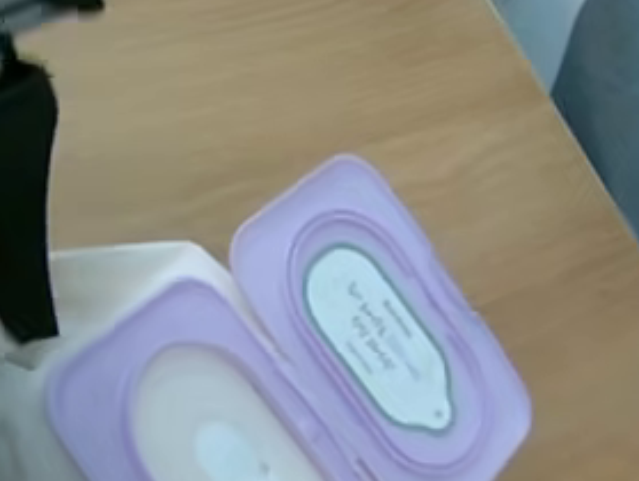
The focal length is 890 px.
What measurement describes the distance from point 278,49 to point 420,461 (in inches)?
8.34

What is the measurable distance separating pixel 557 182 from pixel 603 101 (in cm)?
5.0

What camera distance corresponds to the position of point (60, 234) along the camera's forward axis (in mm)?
328

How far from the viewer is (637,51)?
0.430 metres

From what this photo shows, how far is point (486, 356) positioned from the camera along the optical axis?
0.975 feet

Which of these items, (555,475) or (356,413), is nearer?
(356,413)

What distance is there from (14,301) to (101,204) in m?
0.132

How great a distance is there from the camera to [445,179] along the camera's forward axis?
1.336ft

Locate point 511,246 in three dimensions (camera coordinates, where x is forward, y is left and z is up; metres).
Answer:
(0.403, -0.087, -0.003)

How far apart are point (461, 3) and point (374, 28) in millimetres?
59

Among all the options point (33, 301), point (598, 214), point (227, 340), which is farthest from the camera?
point (598, 214)

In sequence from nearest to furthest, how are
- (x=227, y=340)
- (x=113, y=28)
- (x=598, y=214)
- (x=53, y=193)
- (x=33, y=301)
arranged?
1. (x=33, y=301)
2. (x=227, y=340)
3. (x=53, y=193)
4. (x=113, y=28)
5. (x=598, y=214)

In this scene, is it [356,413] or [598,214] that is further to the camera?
[598,214]

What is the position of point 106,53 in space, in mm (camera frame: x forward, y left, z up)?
(373, 87, 76)

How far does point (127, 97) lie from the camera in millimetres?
366

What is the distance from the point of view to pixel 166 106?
371 millimetres

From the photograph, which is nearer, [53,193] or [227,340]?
[227,340]

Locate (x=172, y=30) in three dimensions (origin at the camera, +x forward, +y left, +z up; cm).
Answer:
(39.0, 6.2, 8.9)

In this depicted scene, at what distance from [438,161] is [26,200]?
248 mm

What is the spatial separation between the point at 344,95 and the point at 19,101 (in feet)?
0.796

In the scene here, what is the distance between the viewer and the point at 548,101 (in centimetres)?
45.6

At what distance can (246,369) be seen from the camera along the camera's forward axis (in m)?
0.254

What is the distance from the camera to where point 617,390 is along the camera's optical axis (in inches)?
15.23
